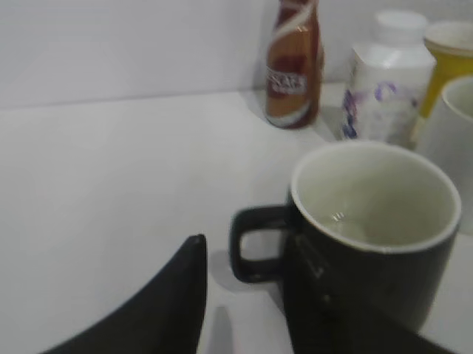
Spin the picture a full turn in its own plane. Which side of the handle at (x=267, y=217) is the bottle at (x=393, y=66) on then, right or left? Right
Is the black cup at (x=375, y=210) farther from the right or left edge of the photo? Left
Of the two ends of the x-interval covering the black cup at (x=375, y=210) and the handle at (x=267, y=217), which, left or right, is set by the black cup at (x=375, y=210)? Right
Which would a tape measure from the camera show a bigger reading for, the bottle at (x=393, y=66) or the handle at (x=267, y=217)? The bottle
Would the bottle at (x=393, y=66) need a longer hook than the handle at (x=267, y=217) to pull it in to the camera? Yes
